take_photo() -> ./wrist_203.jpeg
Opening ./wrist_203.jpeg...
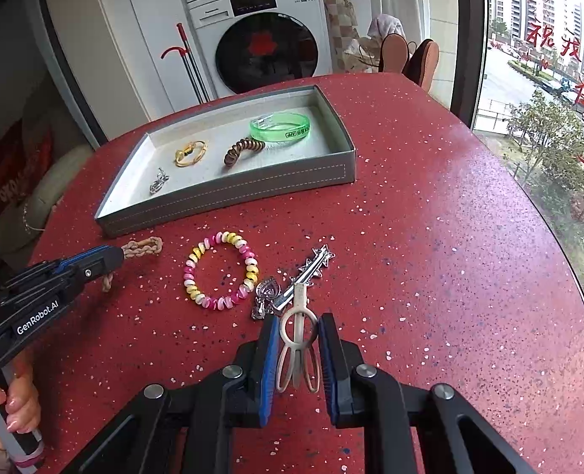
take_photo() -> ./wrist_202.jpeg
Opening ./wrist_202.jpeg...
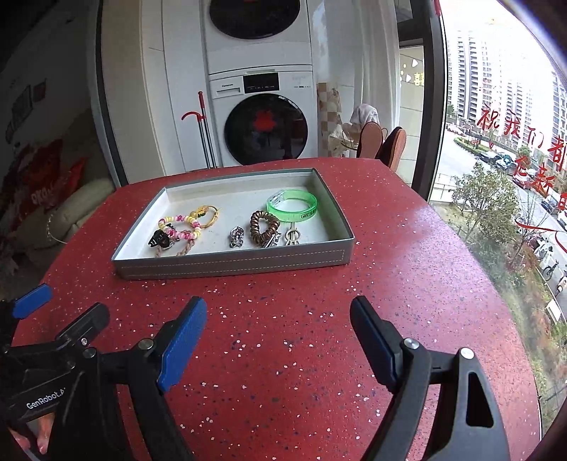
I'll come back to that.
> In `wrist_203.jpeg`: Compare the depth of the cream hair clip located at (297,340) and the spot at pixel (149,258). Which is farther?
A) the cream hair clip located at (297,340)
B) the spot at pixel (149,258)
B) the spot at pixel (149,258)
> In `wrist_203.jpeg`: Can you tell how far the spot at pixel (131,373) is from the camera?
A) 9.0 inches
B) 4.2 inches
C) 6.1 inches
C) 6.1 inches
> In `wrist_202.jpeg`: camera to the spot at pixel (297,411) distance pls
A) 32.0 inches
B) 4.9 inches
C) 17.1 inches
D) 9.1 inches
B) 4.9 inches
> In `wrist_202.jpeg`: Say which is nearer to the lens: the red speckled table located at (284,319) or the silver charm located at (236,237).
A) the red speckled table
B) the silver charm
A) the red speckled table
